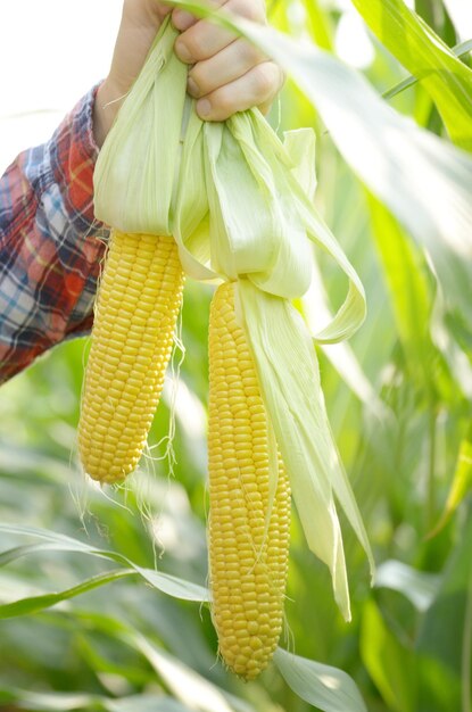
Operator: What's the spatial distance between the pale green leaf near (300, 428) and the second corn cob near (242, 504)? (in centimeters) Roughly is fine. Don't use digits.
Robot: Five centimetres.
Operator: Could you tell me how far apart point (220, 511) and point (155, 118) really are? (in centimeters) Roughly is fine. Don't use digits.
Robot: Twenty-one centimetres.
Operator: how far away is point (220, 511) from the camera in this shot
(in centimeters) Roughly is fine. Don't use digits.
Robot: Eighty-two centimetres.
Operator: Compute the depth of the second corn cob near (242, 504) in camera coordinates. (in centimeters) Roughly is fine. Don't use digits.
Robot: Eighty-two centimetres.
